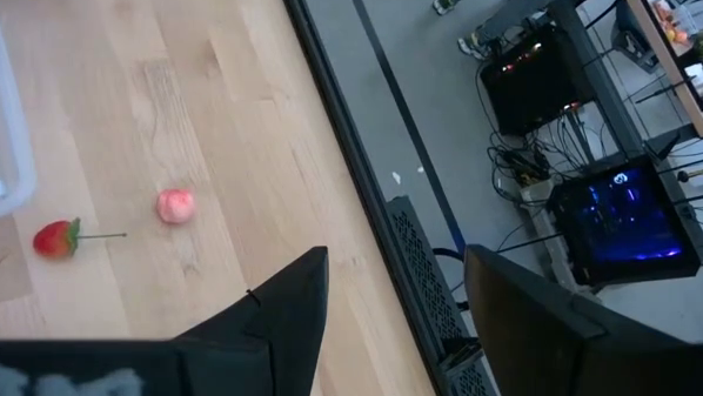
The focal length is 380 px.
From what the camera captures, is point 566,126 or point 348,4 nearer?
point 348,4

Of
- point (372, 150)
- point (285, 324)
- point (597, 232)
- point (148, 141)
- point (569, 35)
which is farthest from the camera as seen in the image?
point (569, 35)

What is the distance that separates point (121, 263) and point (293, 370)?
281 mm

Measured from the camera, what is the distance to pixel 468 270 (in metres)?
0.101

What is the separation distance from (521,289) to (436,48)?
2394 millimetres

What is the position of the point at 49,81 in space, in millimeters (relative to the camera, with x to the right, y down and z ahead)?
(-244, -94, 309)

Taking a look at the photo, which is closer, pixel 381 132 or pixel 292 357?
pixel 292 357

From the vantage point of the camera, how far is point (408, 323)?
425mm

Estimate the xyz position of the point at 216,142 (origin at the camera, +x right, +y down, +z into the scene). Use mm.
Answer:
(-131, -54, 372)

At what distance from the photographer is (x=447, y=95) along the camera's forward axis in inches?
84.16

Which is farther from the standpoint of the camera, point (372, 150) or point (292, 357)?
point (372, 150)

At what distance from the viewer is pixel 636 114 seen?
2.500 m

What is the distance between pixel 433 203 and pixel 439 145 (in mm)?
352

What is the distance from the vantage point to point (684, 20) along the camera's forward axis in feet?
6.711

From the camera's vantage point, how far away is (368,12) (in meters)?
1.993

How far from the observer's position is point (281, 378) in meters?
0.065

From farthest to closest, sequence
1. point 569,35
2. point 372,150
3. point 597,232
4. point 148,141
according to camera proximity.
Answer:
1. point 569,35
2. point 597,232
3. point 372,150
4. point 148,141

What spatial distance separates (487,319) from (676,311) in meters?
3.530

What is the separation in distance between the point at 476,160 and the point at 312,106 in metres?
1.795

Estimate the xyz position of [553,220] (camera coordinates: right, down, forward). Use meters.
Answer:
(1.096, 0.121, 2.042)

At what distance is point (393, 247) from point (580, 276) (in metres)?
1.953

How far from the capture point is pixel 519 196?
7.155 ft

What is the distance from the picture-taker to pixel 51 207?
0.283m
